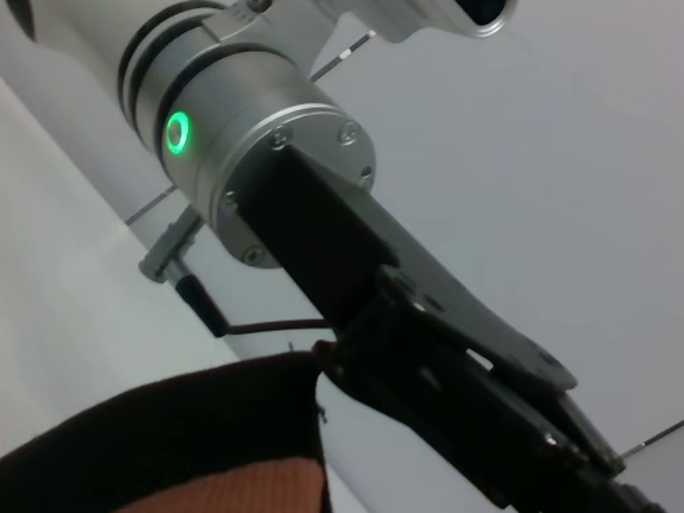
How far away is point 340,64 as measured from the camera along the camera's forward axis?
615 mm

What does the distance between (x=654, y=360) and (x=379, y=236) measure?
1.712 ft

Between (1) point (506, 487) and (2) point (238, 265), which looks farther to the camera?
(2) point (238, 265)

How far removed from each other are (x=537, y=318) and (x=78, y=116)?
0.384 m

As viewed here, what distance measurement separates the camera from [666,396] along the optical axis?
0.668 meters

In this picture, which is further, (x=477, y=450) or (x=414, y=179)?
(x=414, y=179)

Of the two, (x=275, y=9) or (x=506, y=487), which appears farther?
(x=275, y=9)

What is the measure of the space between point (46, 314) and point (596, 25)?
40.9cm

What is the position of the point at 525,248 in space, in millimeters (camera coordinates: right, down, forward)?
(139, -6, 643)

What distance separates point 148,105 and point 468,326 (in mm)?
135

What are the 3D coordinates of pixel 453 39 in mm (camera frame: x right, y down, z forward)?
(79, -153, 602)

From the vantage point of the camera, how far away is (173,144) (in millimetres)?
254

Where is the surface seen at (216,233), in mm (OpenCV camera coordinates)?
(-36, -7, 242)

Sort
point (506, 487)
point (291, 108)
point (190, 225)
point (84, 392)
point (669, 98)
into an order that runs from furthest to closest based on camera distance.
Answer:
point (669, 98)
point (84, 392)
point (190, 225)
point (291, 108)
point (506, 487)

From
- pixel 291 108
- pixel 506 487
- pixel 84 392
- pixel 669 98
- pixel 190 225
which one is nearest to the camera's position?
pixel 506 487

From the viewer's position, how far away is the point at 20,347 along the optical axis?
44.9cm

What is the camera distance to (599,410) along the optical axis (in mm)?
676

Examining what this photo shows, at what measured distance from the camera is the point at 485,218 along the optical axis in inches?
25.16

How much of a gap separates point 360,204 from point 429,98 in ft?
1.357

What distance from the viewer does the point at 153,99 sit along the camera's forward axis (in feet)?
0.863

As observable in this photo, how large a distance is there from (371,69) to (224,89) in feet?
1.256

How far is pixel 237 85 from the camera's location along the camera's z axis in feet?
0.799

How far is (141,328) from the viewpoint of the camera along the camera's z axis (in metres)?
0.568
